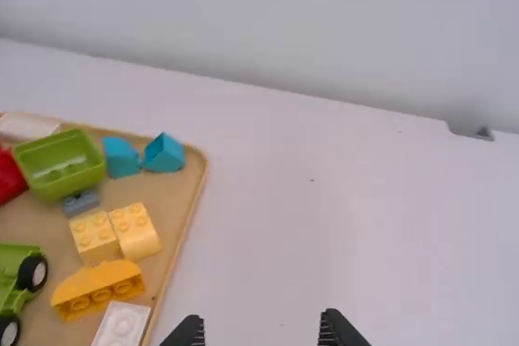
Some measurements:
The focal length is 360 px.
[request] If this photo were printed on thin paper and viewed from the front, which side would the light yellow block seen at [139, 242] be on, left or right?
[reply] Left.
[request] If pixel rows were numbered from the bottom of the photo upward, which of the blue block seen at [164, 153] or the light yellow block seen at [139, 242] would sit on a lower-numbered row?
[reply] The light yellow block.
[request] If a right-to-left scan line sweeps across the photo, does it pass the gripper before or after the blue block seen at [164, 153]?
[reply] Before.
